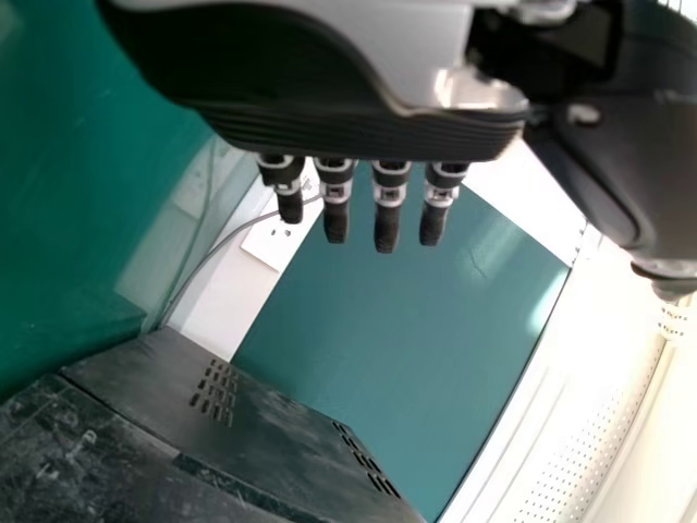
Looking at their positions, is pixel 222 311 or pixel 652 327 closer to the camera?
pixel 222 311

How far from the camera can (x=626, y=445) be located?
0.73m

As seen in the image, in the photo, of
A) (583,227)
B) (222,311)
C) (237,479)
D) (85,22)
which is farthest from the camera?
(583,227)

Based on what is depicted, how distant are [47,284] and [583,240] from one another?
2.704 feet

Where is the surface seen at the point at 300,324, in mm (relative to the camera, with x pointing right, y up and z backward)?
(-82, -104, -586)

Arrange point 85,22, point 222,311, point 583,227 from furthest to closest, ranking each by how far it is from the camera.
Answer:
point 583,227 → point 222,311 → point 85,22

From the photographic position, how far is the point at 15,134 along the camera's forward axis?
95 mm

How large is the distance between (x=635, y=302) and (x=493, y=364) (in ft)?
1.28

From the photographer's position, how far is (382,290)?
625mm

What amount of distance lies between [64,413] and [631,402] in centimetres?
95.7

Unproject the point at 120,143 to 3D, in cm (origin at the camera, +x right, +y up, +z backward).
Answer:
(-10.4, 4.7, -16.4)

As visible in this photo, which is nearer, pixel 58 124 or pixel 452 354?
pixel 58 124

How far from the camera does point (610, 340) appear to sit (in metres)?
0.74

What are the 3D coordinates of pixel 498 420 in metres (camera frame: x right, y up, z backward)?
(0.235, -0.286, -0.655)

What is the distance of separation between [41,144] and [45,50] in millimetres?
34

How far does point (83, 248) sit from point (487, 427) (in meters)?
0.66

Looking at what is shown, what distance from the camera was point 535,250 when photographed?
71.8 cm

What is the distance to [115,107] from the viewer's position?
144 mm

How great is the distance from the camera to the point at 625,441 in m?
0.73

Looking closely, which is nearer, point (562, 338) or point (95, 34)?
point (95, 34)

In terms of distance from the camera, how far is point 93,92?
12.3 cm

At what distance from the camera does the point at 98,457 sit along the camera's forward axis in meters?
0.14

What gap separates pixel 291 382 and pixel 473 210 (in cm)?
39.7
